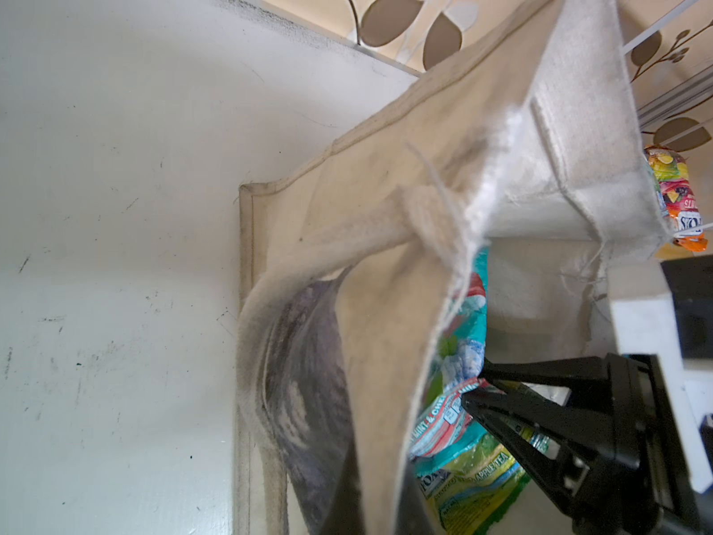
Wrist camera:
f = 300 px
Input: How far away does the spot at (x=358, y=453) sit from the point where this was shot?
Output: 7.5 cm
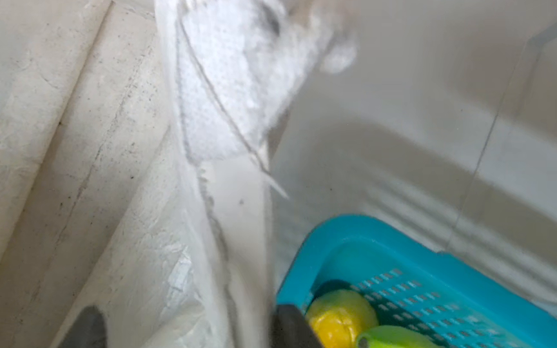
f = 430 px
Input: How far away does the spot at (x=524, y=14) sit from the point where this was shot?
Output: 40.6 cm
